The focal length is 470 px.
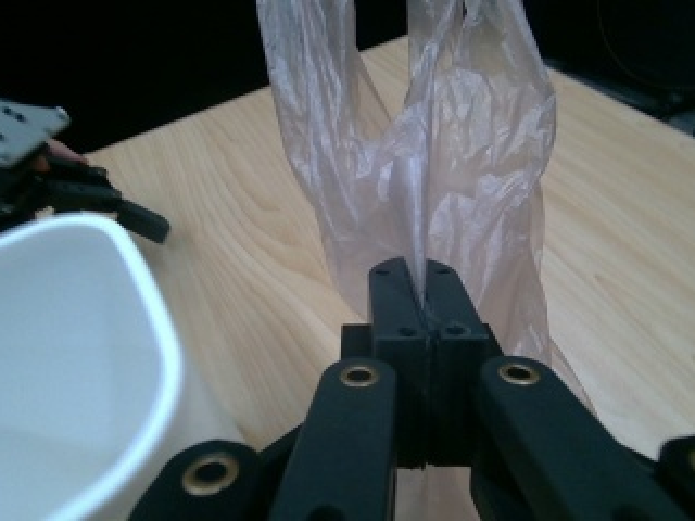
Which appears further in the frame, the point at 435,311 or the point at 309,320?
the point at 309,320

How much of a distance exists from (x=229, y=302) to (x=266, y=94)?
1.014 feet

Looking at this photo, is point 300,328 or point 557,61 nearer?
point 300,328

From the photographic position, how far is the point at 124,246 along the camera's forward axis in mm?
171

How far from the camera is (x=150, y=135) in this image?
1.764ft

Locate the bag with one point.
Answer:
[418,163]

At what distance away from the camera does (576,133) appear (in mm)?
426

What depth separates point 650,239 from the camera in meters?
0.330

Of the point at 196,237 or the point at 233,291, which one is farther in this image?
the point at 196,237

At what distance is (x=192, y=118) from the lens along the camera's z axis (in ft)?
1.810

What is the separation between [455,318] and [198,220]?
1.222 ft

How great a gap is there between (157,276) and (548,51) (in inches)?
57.03

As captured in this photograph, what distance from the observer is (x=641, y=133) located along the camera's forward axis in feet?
1.350

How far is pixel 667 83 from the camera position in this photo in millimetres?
1351

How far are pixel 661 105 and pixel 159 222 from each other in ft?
5.199

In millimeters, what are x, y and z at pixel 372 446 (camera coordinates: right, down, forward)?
(3, 22, 56)

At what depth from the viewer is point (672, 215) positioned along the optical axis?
34.1 centimetres

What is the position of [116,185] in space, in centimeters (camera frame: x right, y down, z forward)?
(-23.1, -7.5, 48.0)
